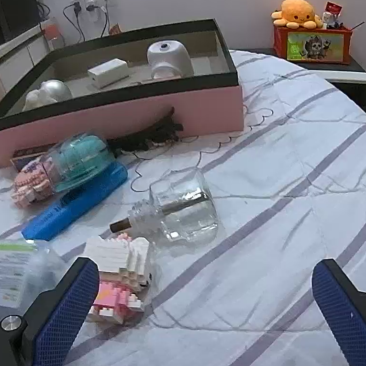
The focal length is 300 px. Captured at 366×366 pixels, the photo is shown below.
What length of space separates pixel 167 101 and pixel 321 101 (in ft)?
0.554

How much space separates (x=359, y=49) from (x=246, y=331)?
156.9 centimetres

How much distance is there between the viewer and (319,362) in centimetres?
11.7

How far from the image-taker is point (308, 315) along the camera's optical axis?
0.451ft

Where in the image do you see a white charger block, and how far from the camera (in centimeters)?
(109, 72), 38.8 centimeters

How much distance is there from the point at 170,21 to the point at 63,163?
1295 mm

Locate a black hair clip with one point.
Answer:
[151,138]

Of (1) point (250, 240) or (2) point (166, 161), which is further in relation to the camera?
(2) point (166, 161)

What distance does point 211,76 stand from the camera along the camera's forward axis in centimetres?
24.1

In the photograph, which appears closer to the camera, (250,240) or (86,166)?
(250,240)

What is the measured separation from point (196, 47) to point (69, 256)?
369 millimetres

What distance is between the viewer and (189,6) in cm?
120.8

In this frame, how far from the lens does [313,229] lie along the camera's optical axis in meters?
0.178

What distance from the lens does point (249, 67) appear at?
36.8 cm

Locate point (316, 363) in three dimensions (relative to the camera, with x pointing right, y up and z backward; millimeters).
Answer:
(66, -91, -117)

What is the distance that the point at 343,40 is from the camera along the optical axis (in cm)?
100.7

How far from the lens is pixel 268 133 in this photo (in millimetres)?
260

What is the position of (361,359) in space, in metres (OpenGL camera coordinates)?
(0.050, -0.051, -0.062)

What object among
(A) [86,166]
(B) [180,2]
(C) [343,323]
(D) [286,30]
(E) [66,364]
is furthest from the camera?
(B) [180,2]
